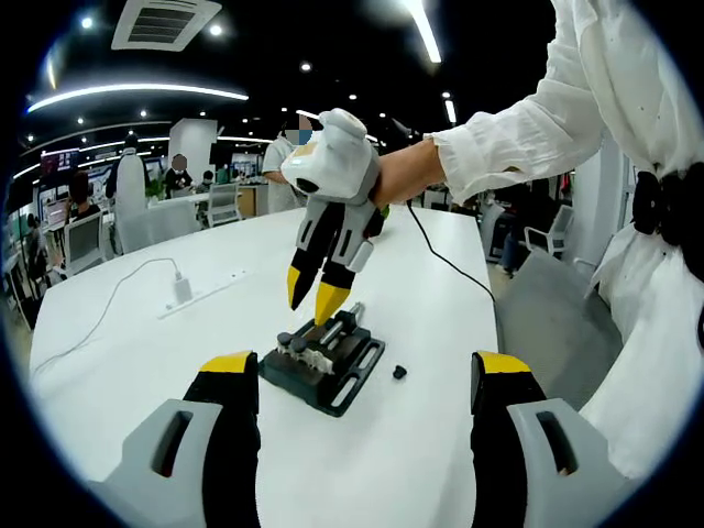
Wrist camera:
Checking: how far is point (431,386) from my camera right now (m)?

Around 0.271 meters.

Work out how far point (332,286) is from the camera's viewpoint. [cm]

Around 22.4 centimeters.

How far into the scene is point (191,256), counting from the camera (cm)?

64.5 centimeters.

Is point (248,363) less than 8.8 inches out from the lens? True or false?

true

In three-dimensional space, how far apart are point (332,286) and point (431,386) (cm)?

Roughly 19.8 centimeters.

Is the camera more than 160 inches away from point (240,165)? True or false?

true

